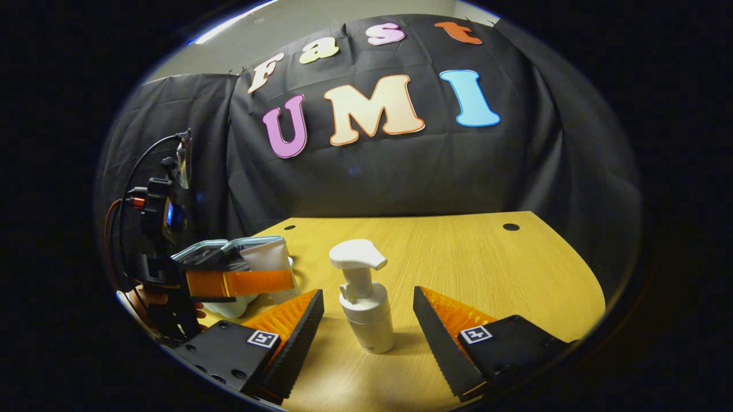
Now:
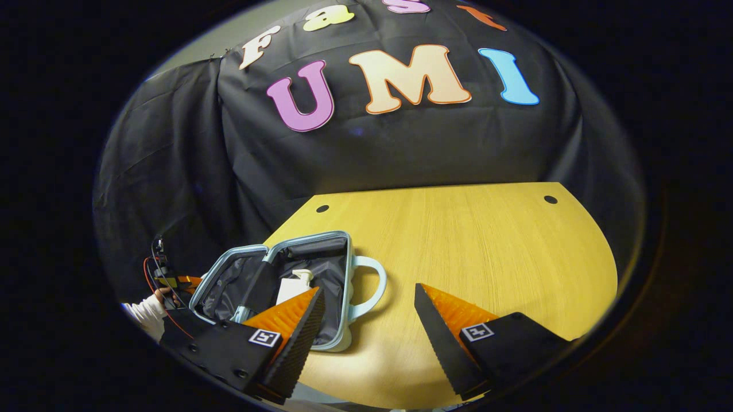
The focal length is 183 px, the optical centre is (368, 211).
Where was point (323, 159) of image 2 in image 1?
[296, 183]
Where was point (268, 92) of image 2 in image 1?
[264, 119]
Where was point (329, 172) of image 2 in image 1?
[300, 196]
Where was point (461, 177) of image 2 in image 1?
[416, 206]
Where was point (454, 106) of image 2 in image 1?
[408, 135]
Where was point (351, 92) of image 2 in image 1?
[323, 124]
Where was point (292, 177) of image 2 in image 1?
[272, 197]
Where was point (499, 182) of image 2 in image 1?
[458, 211]
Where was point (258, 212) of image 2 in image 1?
[243, 227]
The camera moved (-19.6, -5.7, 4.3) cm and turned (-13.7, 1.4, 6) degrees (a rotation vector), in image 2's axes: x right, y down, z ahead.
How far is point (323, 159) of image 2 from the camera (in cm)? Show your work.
Same point in image 1: (296, 183)
Lens distortion: too large to triangulate
Depth by eye ~ 69.5 cm
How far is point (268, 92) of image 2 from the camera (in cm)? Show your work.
Same point in image 1: (264, 119)
Lens distortion: too large to triangulate
Depth by eye ~ 54.0 cm
